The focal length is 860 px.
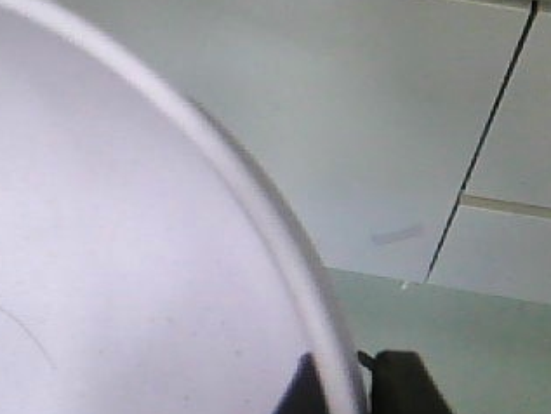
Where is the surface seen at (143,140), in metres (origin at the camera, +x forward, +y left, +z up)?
(0.136, 0.020, 0.010)

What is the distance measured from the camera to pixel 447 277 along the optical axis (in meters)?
0.986

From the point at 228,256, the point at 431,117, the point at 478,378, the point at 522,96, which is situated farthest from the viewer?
the point at 478,378

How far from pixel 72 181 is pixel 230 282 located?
3.3cm

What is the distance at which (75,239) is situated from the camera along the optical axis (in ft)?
0.496

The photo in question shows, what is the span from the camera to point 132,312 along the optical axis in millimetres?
149

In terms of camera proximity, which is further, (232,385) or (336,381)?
(232,385)

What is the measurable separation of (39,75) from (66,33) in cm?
1.7

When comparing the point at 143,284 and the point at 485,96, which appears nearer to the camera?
the point at 143,284

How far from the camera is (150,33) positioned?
600mm

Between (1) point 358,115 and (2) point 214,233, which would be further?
(1) point 358,115

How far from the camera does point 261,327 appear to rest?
13.5cm

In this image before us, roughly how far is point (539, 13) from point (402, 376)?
40.1 cm

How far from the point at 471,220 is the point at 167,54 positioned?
13.78 inches

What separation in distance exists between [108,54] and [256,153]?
623 mm

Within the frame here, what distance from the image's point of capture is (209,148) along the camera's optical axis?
0.369 ft

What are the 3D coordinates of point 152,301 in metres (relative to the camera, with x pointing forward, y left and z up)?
(0.147, 0.020, -0.016)

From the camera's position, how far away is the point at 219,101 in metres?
0.663

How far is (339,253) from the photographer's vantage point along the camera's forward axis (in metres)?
0.987

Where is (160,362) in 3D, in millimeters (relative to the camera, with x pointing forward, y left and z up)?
(147, 19, -26)

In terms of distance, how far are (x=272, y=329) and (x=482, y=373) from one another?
3.170ft

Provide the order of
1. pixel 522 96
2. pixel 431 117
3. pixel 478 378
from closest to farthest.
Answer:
1. pixel 522 96
2. pixel 431 117
3. pixel 478 378

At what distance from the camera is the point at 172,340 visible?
146 mm
